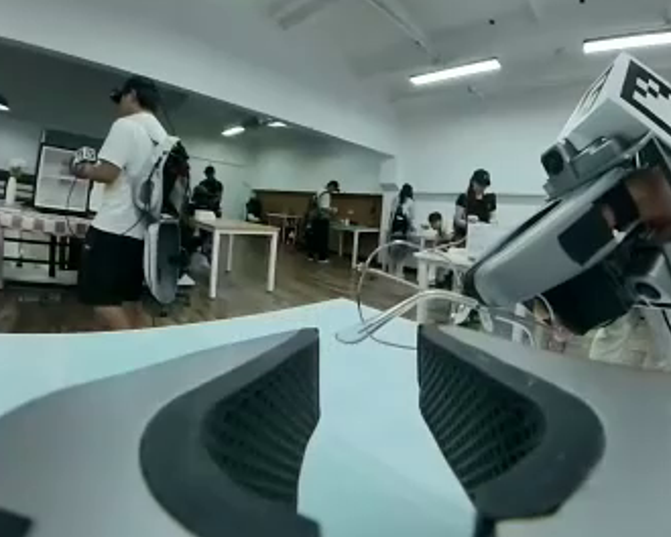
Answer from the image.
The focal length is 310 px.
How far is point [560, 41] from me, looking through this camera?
8.1 ft

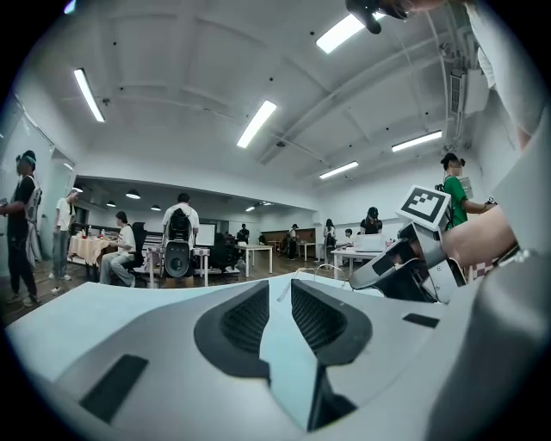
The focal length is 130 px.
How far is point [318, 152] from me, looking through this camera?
11.6 ft

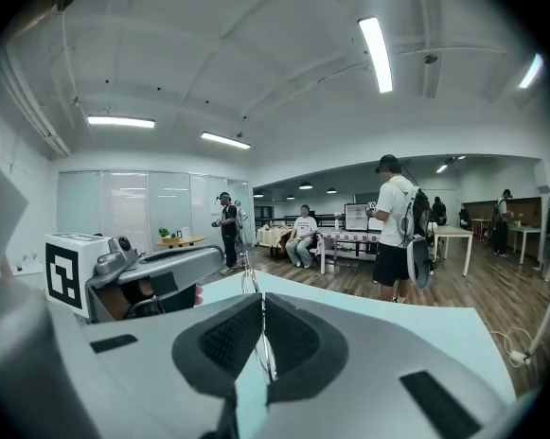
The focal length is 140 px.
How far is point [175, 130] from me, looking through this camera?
9.6 ft

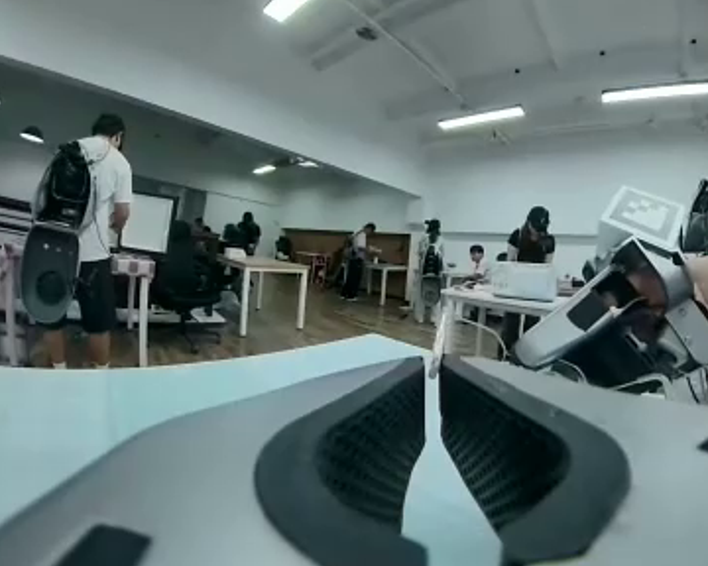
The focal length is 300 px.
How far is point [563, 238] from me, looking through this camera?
12.1 ft

